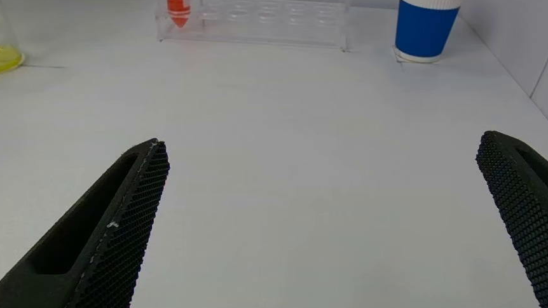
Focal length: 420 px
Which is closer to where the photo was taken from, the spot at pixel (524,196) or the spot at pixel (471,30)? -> spot at pixel (524,196)
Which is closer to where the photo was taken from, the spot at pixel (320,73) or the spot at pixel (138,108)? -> spot at pixel (138,108)
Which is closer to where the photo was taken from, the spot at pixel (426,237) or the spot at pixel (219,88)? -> spot at pixel (426,237)
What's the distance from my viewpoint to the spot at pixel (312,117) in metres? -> 0.394
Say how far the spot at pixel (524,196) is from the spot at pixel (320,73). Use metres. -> 0.384
